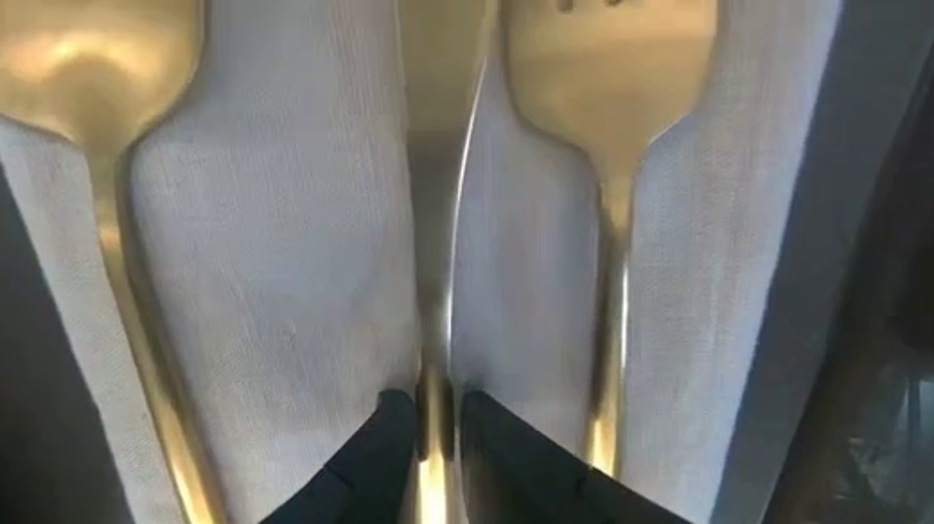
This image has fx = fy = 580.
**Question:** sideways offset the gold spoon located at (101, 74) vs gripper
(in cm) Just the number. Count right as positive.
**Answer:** -4.9

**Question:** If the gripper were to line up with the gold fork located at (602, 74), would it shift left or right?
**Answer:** right

